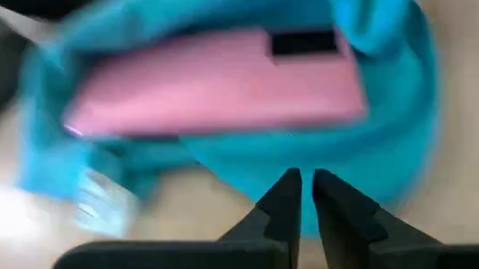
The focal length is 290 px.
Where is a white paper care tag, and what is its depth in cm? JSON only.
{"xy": [108, 204], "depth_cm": 14.7}
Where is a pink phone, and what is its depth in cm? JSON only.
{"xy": [222, 81], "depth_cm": 16.1}
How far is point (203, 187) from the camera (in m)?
0.155
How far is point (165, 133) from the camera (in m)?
0.154
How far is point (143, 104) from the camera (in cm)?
15.6
